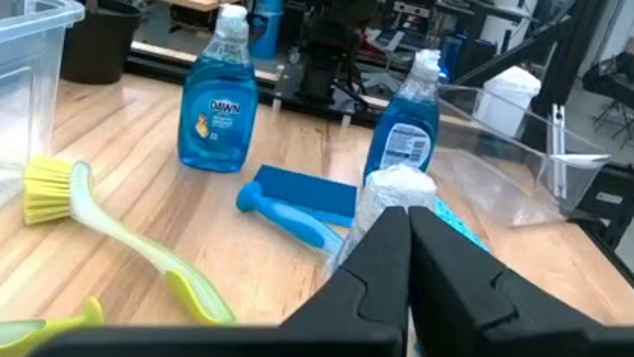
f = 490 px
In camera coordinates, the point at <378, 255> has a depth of 80 mm.
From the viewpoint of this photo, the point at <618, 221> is 797 mm away.
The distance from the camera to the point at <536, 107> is 745 mm.
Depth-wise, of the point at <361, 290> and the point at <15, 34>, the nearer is the point at <361, 290>.
